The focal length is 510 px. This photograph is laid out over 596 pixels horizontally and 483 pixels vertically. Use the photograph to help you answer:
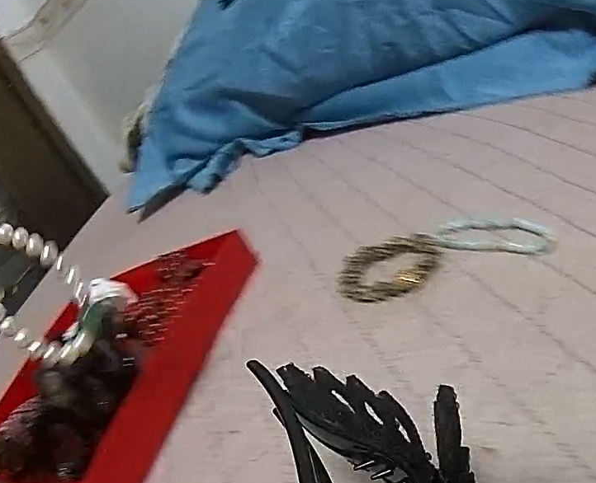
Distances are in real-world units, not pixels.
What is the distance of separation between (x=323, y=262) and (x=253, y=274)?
6.7 cm

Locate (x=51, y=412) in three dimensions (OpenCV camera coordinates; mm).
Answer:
(-181, 108, 318)

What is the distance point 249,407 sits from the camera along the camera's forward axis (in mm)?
271

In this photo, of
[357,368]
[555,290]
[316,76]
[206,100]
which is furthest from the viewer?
[206,100]

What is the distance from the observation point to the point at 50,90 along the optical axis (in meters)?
1.293

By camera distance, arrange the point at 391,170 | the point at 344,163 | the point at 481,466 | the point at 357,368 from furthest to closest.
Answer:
the point at 344,163, the point at 391,170, the point at 357,368, the point at 481,466

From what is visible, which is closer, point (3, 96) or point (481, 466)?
point (481, 466)

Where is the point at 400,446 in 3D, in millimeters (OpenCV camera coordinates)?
(24, 49, 112)

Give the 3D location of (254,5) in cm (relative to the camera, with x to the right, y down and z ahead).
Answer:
(-8.3, -38.4, 75.4)

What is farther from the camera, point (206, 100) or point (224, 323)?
point (206, 100)

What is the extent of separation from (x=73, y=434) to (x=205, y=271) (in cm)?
15.2

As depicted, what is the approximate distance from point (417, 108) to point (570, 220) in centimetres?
30.4

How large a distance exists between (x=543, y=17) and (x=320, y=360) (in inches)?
16.86

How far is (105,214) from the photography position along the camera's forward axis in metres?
0.933

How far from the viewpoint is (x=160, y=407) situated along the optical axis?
28.6 centimetres

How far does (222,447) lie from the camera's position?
255mm

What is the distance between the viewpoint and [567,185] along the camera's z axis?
29.5 cm

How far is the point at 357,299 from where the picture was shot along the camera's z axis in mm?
305

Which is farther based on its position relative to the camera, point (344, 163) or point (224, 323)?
point (344, 163)

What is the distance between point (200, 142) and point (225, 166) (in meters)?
0.087

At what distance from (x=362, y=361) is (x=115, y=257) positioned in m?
0.518

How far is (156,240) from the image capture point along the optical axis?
63.0cm

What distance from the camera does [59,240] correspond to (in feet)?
4.271
